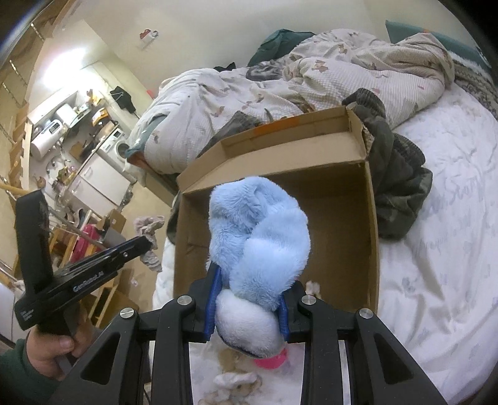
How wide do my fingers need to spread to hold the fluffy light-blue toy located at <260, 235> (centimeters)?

5.7 cm

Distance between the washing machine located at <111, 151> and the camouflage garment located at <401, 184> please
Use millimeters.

3107 mm

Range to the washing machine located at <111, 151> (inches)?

85.8 in

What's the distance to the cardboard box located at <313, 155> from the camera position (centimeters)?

22.9 cm

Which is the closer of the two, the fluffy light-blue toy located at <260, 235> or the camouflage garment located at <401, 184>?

the fluffy light-blue toy

